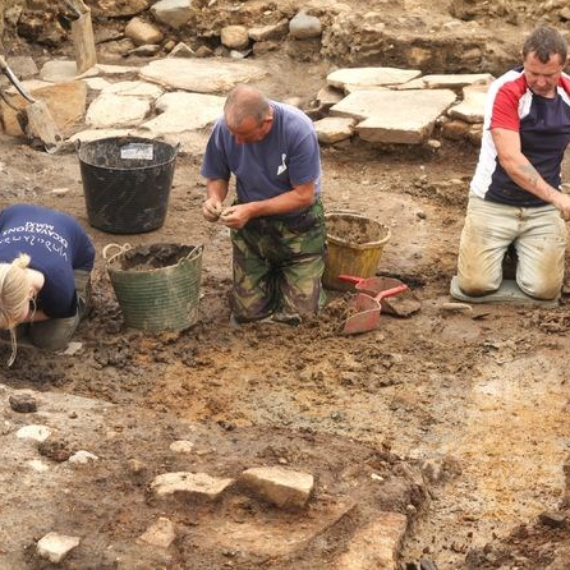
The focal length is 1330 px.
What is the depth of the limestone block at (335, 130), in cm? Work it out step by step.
Endpoints: (314, 123), (356, 123)
True span ≈ 28.9 cm
Span in the image = 356 − 314 = 42 px
Distance = focal length × true span / span in the image = 1330 × 28.9 / 42 = 915.2 cm
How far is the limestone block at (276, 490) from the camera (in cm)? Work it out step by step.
Endpoints: (237, 478), (312, 494)
True span ≈ 28.7 cm
Span in the image = √((312 − 237)² + (494 − 478)²) = 77 px
Distance = focal length × true span / span in the image = 1330 × 28.7 / 77 = 495.7 cm
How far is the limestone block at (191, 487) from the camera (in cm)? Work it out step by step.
Endpoints: (150, 483), (228, 488)
True span ≈ 29.5 cm
Span in the image = √((228 − 150)² + (488 − 483)²) = 78 px
Distance = focal length × true span / span in the image = 1330 × 29.5 / 78 = 503.0 cm
